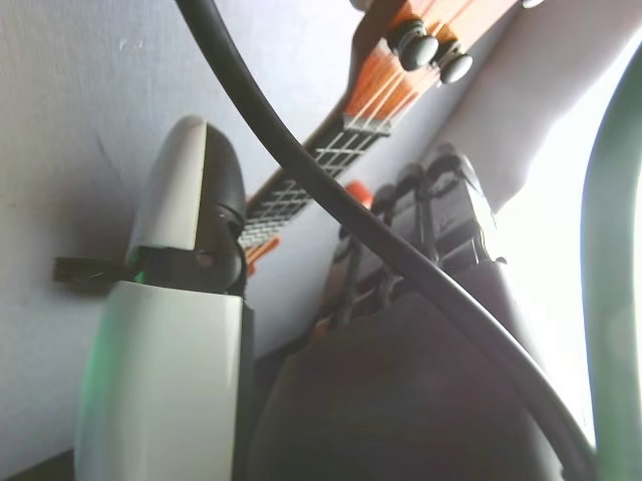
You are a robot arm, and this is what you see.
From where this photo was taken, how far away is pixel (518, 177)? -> 13.5 inches
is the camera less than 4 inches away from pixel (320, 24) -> No
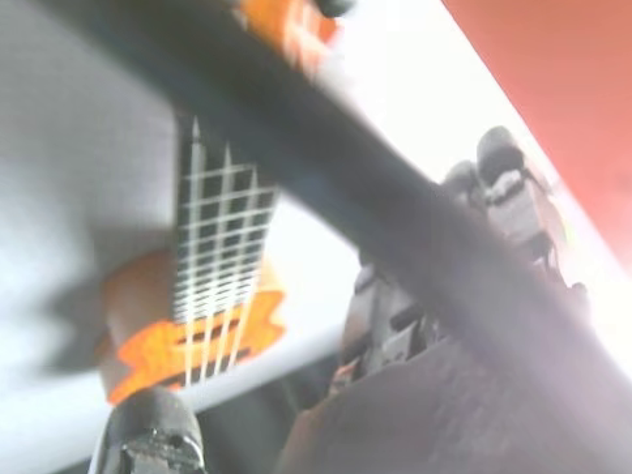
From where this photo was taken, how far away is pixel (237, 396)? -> 26.4 inches
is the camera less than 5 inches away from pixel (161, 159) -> No
